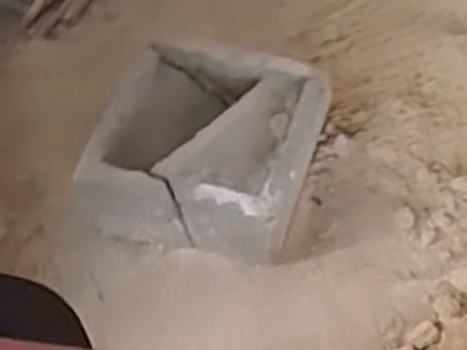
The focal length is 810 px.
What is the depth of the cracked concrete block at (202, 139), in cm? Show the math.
Opposite edges: (233, 49), (165, 249)
Real span ~ 21.9 cm
Span in the image = sqrt((233 - 165)**2 + (249 - 49)**2) = 211 px
Depth = focal length * real span / span in the image = 810 * 21.9 / 211 = 84.1 cm
